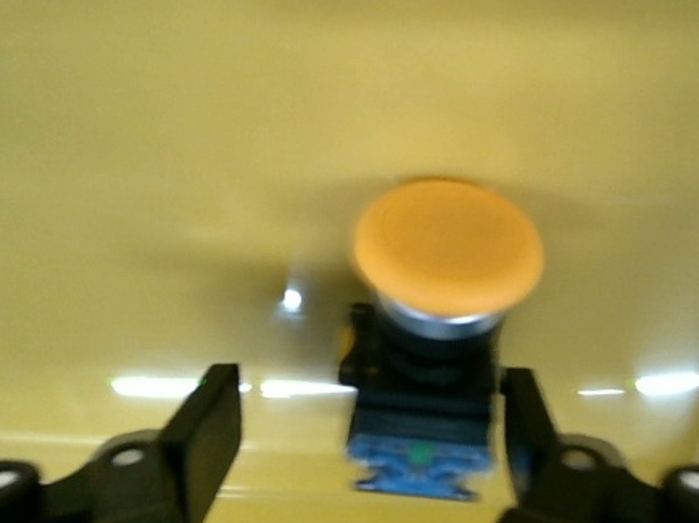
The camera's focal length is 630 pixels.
Q: Need to align with the yellow cap: what's my horizontal and vertical correction, in millimetres? A rough figure will do.
A: Right 16 millimetres, then up 46 millimetres.
Q: How far back from the lens is the yellow cap, in millimetres? A rough figure will do.
A: 135 millimetres.
